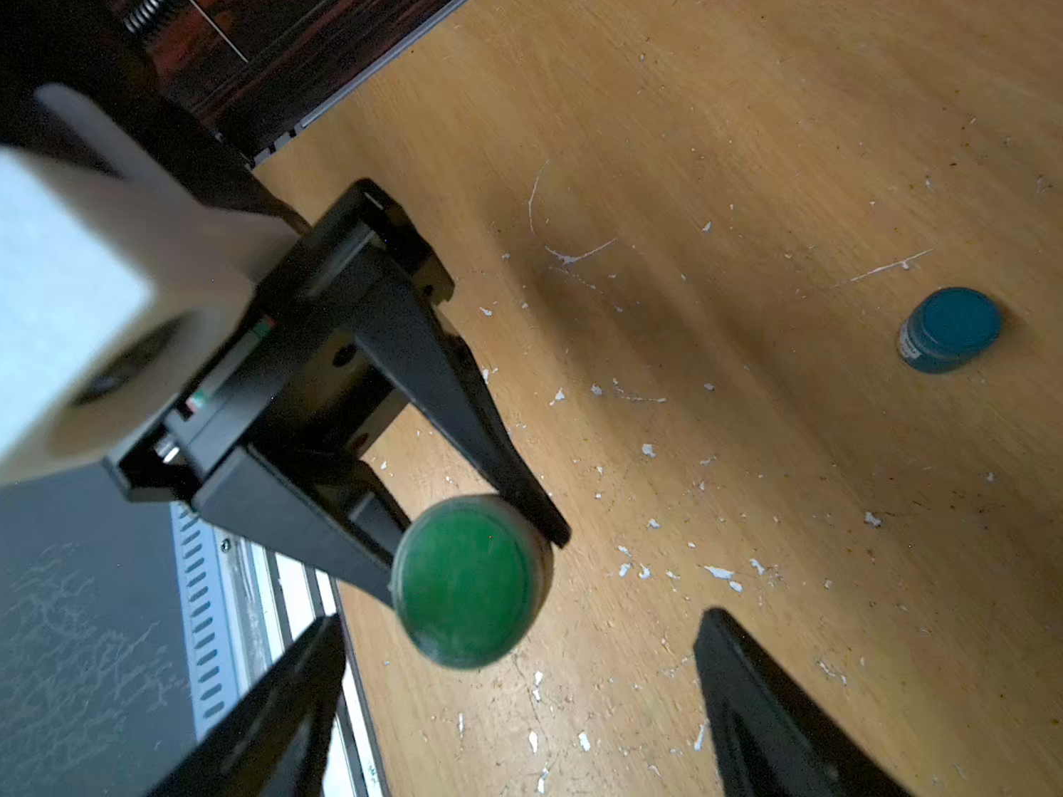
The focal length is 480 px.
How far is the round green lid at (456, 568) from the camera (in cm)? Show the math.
Actual span ≈ 3.1 cm
Endpoints: (412, 524), (524, 636)
Span in pixels = √((524 − 412)² + (636 − 524)²) = 158 px
Distance from the camera = focal length × actual span ÷ span in pixels = 480 × 3.1 ÷ 158 = 9.4 cm
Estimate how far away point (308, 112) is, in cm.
57.8
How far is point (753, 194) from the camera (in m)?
0.33
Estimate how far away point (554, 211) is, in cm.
37.9
